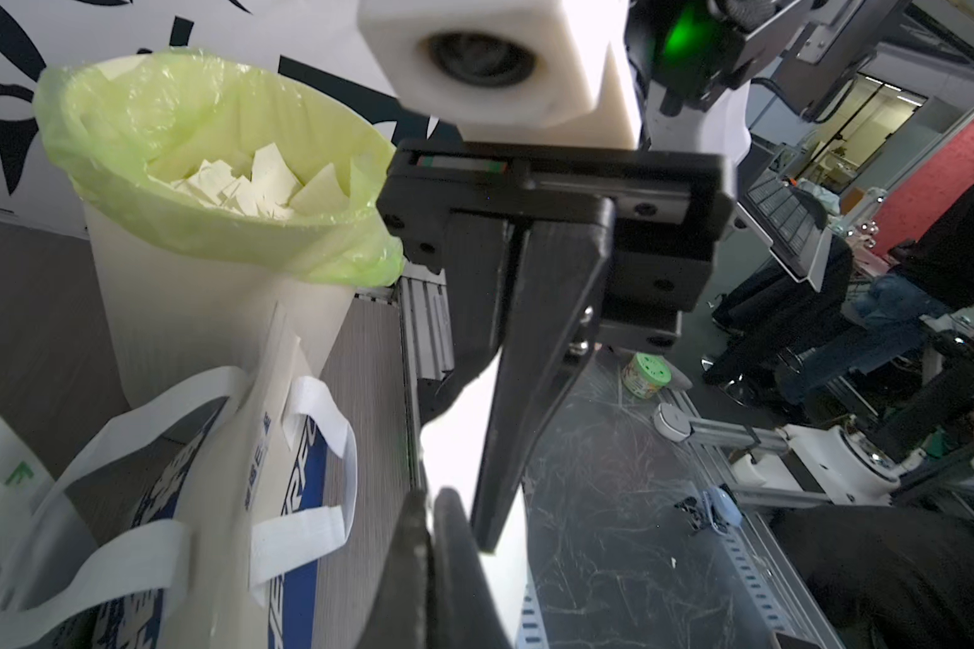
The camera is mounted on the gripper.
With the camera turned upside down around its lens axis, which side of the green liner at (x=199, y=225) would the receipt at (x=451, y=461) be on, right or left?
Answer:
Left.
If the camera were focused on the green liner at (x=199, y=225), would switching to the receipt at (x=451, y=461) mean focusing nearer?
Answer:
Yes.
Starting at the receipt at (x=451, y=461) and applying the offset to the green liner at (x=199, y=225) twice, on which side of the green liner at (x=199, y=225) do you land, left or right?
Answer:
Left.
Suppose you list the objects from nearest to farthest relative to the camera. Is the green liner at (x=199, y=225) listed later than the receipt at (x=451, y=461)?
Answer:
Yes.
